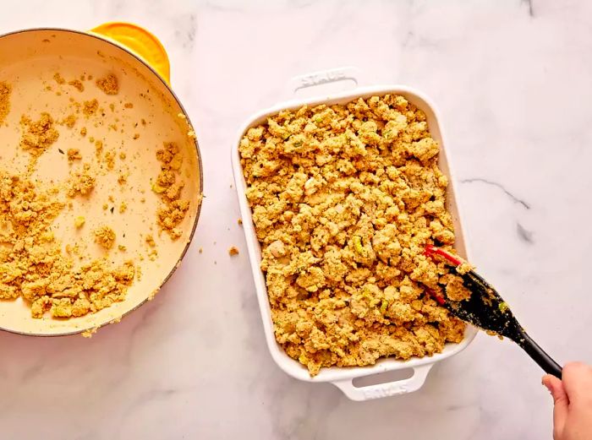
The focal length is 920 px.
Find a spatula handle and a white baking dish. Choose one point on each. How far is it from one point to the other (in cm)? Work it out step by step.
Spatula handle: pixel (539, 355), depth ≈ 91.4 cm
White baking dish: pixel (254, 247), depth ≈ 94.6 cm
Gap in the image plane ≈ 30.3 cm
Depth gap = 94.6 - 91.4 = 3.2 cm
Total distance = √(gap in the image plane² + depth gap²) = √(30.3² + 3.2²) = 30.5 cm
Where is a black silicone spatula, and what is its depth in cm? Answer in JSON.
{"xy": [491, 312], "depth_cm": 93.3}
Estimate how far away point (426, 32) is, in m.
1.055
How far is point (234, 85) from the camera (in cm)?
104.0
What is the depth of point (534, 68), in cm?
106.6
